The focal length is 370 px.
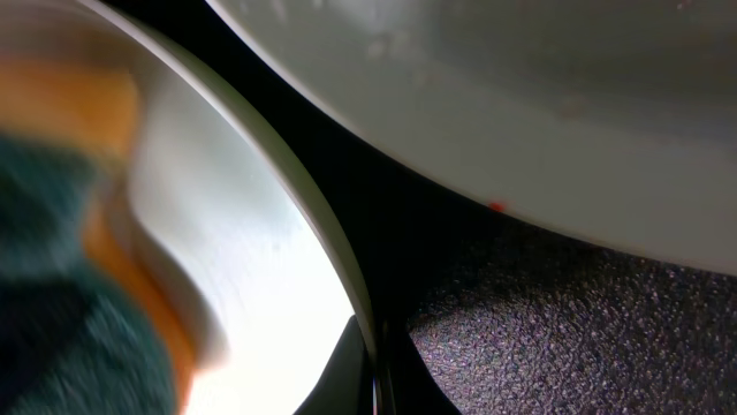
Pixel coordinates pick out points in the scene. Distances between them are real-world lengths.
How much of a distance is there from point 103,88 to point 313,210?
65 millimetres

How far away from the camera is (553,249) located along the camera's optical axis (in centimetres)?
7.6

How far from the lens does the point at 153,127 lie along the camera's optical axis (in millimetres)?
94

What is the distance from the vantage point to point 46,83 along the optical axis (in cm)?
9.9

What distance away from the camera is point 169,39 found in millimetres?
86

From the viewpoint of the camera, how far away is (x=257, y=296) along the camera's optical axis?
10.4cm

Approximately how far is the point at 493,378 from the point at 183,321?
0.10 metres

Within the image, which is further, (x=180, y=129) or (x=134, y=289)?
(x=134, y=289)

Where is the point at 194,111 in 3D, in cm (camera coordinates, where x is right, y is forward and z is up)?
(-4.0, 8.7, 2.2)

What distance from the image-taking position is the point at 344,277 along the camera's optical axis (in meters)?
0.09

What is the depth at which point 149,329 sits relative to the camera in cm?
12.0

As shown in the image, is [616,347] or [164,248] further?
[164,248]

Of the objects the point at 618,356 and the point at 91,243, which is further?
the point at 91,243

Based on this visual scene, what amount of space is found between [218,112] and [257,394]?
8.9cm

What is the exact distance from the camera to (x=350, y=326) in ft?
0.27

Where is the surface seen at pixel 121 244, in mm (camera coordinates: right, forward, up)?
(-73, 111, -12)

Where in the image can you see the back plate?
(519, 93)

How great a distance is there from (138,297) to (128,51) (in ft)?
0.24
